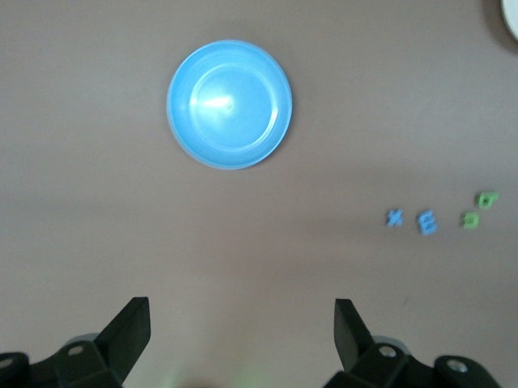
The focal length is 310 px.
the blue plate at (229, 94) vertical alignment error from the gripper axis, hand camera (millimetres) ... up by 200
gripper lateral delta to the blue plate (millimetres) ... left by 44
